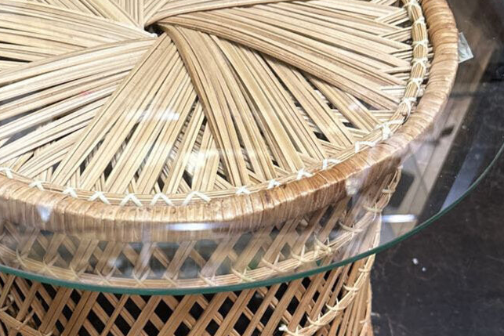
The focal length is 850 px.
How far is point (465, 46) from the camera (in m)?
0.86
